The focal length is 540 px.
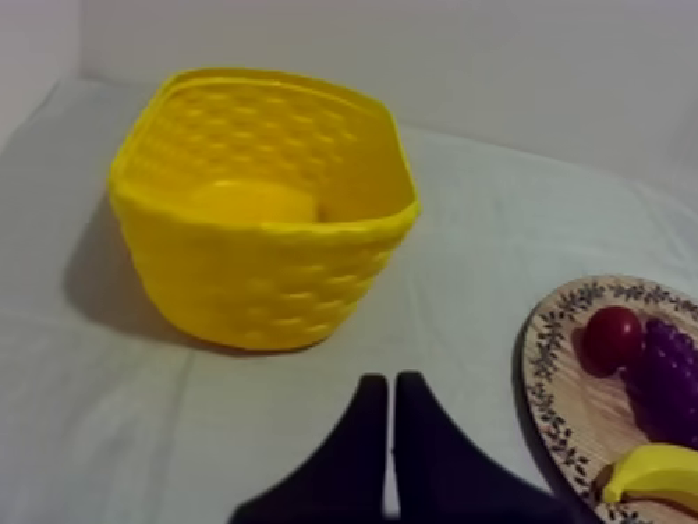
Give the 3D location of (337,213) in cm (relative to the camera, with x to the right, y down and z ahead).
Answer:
(-1.0, -4.2, 47.6)

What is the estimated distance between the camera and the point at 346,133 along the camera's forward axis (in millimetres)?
474

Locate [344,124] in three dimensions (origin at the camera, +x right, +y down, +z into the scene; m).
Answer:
(-0.004, -0.122, 0.471)

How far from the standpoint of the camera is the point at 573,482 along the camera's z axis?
0.300 meters

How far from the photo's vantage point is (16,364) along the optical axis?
303 millimetres

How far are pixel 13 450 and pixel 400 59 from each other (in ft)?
1.920

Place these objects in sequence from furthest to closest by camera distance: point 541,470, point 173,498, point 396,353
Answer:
1. point 396,353
2. point 541,470
3. point 173,498

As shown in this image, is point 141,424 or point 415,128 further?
point 415,128

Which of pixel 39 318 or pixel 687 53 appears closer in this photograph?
pixel 39 318

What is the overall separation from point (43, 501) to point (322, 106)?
0.381 meters

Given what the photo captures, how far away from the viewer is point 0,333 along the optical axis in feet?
1.044

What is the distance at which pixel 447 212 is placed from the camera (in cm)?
54.0

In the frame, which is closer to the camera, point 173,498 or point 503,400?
point 173,498

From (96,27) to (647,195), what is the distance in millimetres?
801

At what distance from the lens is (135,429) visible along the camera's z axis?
291 mm

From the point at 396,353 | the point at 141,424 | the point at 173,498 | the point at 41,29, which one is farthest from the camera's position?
the point at 41,29

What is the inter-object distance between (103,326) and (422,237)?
0.291 metres

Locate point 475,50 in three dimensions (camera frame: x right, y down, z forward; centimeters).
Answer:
(15.6, -26.5, 62.5)

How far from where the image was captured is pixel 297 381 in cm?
34.6

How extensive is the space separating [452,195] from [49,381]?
1.413 feet

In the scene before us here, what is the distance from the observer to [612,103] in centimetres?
65.4

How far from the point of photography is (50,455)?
263 mm

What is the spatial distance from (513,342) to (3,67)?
575mm
